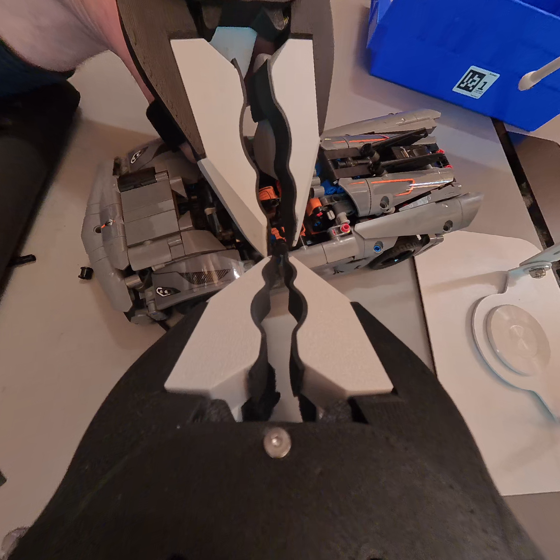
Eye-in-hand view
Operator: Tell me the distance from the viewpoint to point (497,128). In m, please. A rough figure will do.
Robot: 0.34 m
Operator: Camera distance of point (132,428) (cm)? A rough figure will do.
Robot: 5 cm
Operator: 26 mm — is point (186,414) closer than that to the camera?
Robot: No
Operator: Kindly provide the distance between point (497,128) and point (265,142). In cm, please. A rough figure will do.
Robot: 40 cm
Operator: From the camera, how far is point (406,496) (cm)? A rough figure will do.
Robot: 4 cm
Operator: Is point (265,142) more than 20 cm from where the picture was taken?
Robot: No
